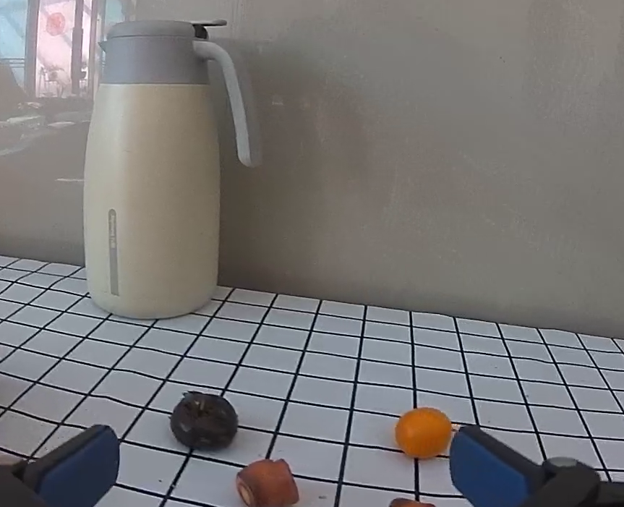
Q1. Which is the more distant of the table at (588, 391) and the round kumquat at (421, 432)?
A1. The table.

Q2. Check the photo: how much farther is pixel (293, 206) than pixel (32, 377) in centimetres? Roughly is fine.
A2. 20cm.

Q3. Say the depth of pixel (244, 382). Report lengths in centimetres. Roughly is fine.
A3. 40cm.

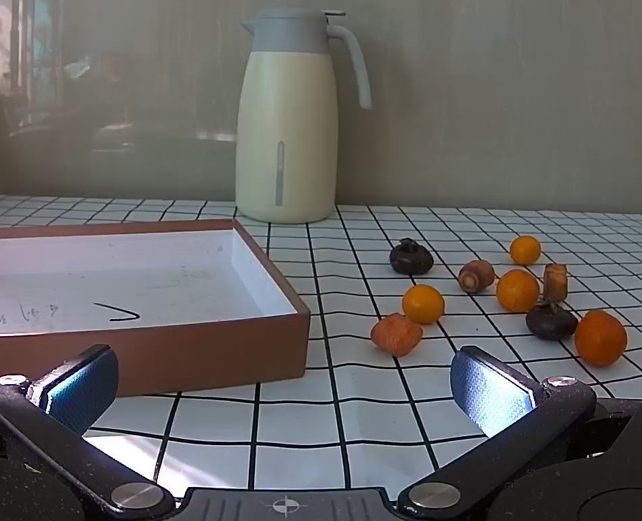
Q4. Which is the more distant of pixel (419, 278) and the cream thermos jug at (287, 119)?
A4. The cream thermos jug at (287, 119).

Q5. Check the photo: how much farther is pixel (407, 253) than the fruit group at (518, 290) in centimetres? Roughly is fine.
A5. 8cm.

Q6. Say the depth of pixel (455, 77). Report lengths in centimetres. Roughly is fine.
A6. 72cm.

